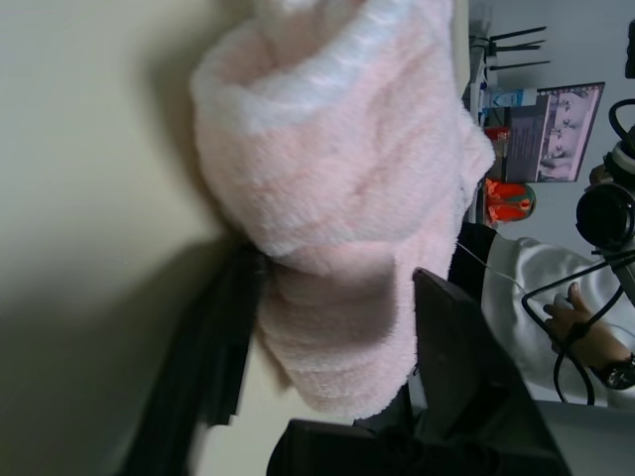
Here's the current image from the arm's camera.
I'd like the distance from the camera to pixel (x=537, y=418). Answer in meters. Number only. 0.072
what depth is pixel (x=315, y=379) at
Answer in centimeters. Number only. 14.8
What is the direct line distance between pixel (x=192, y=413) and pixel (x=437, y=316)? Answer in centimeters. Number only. 6.6
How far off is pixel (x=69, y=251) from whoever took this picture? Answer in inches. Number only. 3.2
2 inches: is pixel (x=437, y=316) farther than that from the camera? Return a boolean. true
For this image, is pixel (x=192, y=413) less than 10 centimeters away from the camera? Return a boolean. true
